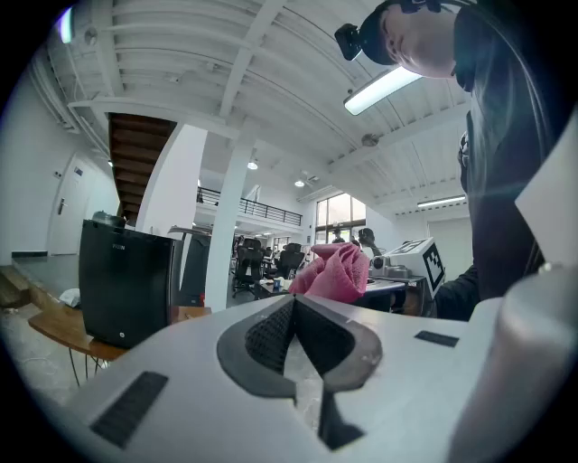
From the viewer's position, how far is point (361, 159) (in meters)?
1.838

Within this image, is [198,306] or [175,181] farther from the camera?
[175,181]

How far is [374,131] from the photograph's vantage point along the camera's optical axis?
4.868 ft

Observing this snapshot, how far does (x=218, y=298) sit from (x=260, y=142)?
1978mm

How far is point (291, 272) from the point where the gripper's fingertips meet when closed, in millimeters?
2541

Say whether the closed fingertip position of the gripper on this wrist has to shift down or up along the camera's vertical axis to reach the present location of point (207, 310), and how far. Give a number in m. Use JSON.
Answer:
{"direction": "down", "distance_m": 0.578}

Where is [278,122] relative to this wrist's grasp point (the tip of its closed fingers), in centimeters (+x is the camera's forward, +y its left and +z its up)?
(149.5, 20.2, 150.0)

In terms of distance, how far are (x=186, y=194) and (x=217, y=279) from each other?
258.9 cm

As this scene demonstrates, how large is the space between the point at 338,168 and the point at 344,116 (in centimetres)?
93.8

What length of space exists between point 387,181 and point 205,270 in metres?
3.702

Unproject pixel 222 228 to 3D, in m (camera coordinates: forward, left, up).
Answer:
(1.287, 0.707, -0.009)

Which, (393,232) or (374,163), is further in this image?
(393,232)

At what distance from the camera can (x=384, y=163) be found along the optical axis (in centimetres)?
205.2

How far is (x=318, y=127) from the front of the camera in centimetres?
163.2

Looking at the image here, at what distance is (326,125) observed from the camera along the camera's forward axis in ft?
5.132

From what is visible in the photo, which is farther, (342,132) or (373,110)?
(342,132)

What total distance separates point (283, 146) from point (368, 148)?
1.260 metres

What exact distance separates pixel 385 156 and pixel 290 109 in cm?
169.6

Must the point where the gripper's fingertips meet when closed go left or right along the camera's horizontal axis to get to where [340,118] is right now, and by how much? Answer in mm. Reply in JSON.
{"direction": "right", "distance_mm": 598}

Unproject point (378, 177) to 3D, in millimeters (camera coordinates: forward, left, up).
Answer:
(2508, -1815, 1049)

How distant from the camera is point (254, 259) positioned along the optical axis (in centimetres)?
243.7

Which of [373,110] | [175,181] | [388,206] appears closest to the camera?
[373,110]

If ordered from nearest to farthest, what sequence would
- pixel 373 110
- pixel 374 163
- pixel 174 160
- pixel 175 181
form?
pixel 373 110, pixel 174 160, pixel 175 181, pixel 374 163

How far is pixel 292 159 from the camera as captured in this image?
6.625 ft

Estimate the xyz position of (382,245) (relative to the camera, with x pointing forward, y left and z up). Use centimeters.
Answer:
(455.8, -336.1, -67.9)

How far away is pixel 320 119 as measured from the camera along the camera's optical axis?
4.895ft

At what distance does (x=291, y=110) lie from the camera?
55.50 inches
